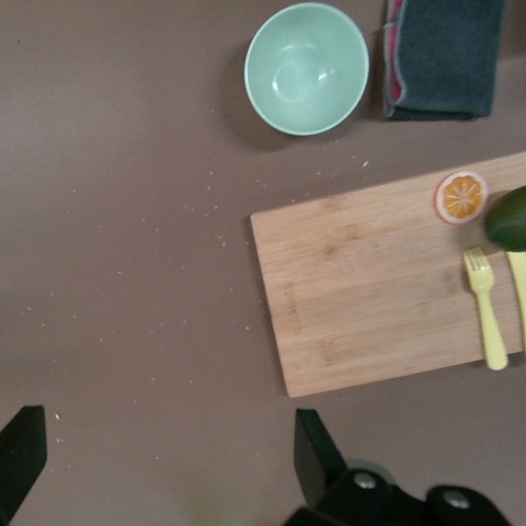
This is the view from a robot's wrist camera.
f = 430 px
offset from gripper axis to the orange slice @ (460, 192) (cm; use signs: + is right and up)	+30, +10
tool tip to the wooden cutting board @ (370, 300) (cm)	40
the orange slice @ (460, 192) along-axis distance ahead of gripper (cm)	31
